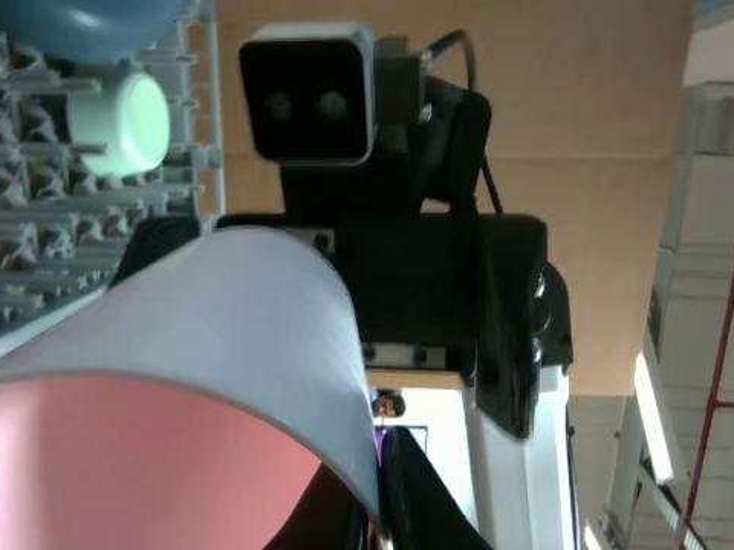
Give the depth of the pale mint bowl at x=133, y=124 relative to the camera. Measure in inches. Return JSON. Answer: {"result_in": 18.7}
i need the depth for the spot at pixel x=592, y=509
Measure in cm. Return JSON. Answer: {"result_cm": 362.1}
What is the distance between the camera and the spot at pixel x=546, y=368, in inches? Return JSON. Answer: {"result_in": 9.9}
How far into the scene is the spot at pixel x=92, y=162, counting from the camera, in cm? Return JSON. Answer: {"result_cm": 48.8}
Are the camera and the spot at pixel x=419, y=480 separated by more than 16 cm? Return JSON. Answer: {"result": false}
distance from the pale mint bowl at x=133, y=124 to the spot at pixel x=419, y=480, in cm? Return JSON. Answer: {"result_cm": 49.4}
